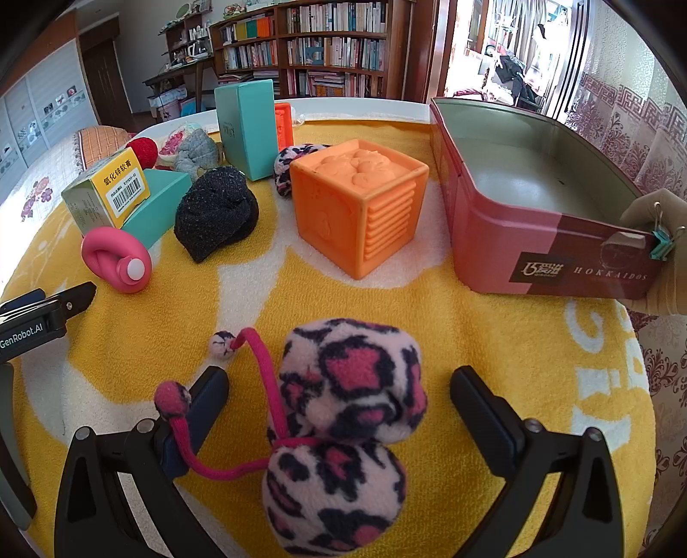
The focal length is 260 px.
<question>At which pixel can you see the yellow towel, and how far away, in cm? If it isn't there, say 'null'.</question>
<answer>[472, 326], 13.3cm</answer>
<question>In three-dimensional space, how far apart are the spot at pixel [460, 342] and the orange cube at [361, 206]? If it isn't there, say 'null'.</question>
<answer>8.6cm</answer>
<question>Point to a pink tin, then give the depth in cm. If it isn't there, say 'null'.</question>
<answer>[537, 215], 9.4cm</answer>
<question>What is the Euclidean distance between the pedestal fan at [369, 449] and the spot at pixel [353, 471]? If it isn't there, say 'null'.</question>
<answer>null</answer>
